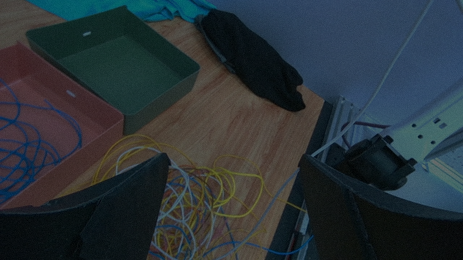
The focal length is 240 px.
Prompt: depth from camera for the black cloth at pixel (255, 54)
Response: Around 56.1 centimeters.

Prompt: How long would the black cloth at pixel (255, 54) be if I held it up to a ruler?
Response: Somewhere around 33.3 centimeters.

